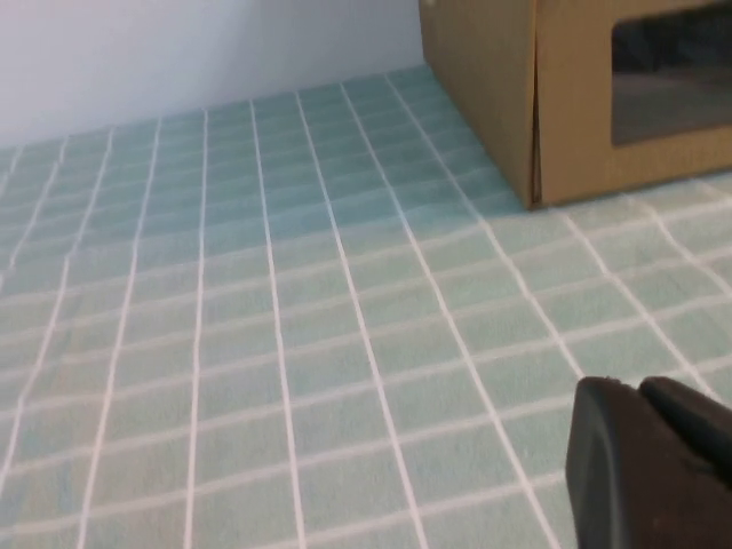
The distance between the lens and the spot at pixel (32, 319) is 51 centimetres.
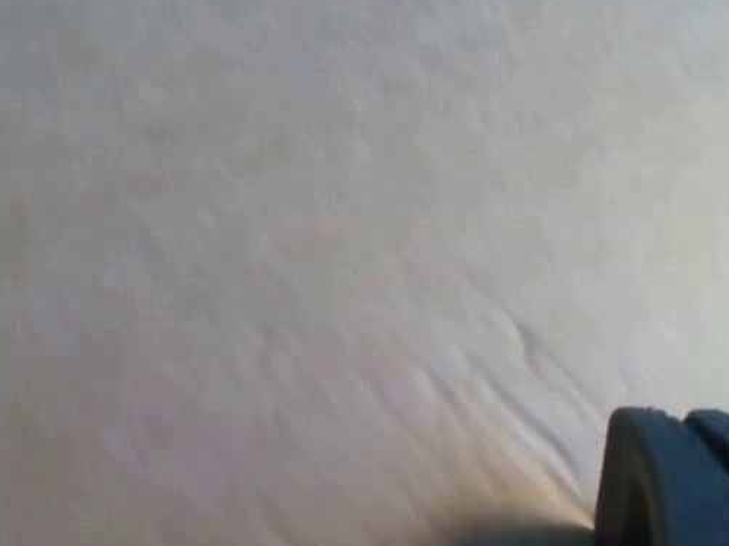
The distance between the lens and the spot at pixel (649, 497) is 9 centimetres.
